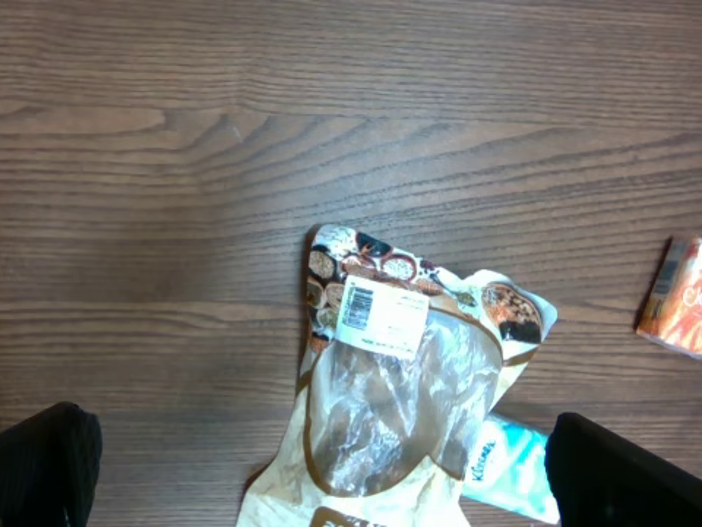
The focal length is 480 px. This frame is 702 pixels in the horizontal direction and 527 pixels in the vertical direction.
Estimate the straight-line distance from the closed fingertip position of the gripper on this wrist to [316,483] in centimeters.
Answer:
21.6

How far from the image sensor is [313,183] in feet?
1.016

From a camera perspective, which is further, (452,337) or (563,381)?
(563,381)

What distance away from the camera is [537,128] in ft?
1.095

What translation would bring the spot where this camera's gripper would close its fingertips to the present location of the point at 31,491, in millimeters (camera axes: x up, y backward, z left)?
(-4, 21, 45)

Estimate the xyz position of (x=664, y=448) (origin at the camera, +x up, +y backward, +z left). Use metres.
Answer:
(-0.135, -0.359, -0.229)

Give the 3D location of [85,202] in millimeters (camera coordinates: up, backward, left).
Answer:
(38, -287, 167)

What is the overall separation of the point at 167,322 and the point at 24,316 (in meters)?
0.088

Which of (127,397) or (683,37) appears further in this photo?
(683,37)

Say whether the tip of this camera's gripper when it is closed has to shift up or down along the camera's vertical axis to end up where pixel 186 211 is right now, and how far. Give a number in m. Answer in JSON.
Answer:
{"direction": "up", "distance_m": 0.067}

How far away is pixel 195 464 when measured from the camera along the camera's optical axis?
11.98 inches

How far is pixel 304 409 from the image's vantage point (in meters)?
0.304

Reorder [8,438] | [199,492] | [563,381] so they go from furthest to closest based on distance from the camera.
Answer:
[563,381], [199,492], [8,438]

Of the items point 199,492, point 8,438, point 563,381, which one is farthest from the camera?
point 563,381

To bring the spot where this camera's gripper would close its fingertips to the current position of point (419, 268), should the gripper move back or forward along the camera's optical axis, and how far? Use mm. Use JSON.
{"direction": "forward", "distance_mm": 184}

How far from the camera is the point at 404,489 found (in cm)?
28.1

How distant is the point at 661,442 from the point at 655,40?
288mm

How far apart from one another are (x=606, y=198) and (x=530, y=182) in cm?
5.8

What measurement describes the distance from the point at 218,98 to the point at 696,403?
0.401 meters

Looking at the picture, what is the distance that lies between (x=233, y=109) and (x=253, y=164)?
0.038 metres

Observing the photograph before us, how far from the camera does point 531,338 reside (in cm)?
28.6

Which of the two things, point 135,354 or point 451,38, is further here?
point 451,38

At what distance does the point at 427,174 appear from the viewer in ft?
1.057

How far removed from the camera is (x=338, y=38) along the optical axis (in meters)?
0.309

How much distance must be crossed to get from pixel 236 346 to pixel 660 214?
31.1 cm

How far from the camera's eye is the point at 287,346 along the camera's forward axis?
0.311m

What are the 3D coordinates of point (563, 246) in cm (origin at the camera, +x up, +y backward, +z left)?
(1.2, -34.0, -14.8)
